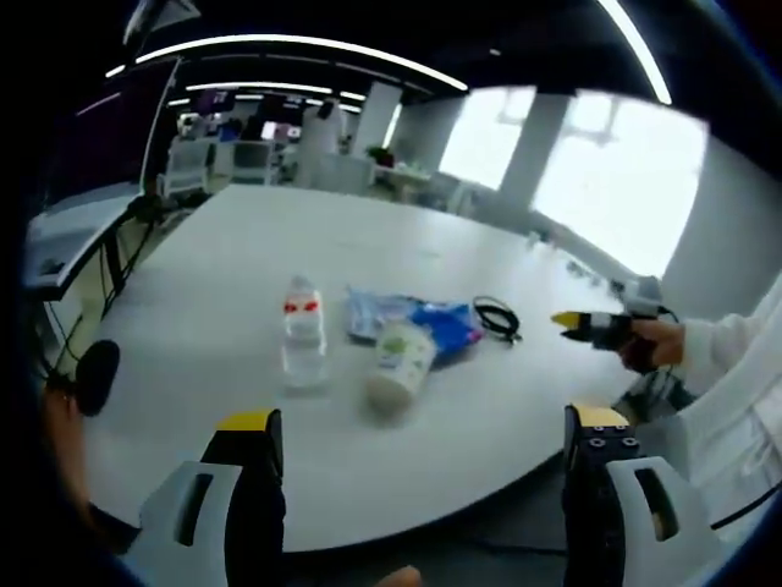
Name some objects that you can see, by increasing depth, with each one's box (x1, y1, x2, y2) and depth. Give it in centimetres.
1. white plastic bottle: [282, 276, 327, 389], 25.7 cm
2. blue plastic package: [347, 287, 484, 361], 38.3 cm
3. black coiled cable: [473, 296, 523, 345], 52.4 cm
4. office chair: [233, 141, 277, 185], 187.6 cm
5. black monitor: [258, 94, 304, 126], 214.6 cm
6. green potted plant: [365, 146, 395, 168], 322.7 cm

